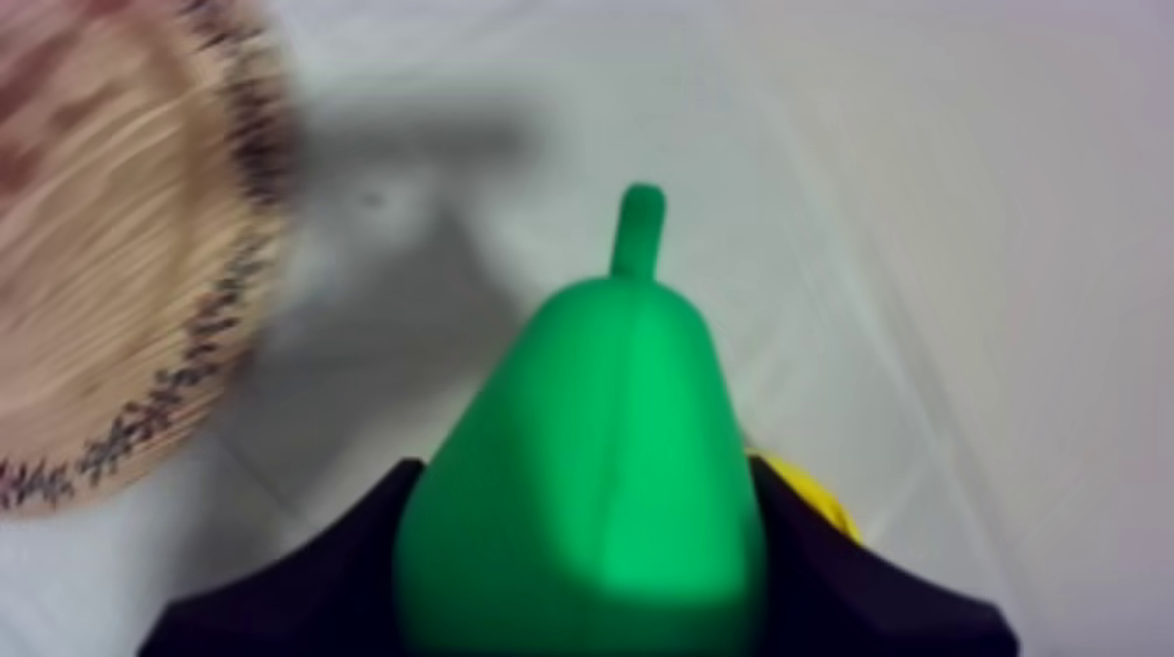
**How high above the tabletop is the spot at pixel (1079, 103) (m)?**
0.179

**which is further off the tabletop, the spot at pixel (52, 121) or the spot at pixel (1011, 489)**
spot at pixel (1011, 489)

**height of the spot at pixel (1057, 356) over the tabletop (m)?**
0.107

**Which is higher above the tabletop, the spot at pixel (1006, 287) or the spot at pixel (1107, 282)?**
spot at pixel (1107, 282)

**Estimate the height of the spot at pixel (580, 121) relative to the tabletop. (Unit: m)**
0.000

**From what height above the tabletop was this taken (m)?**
0.329

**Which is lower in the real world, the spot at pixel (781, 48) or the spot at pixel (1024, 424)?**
spot at pixel (781, 48)

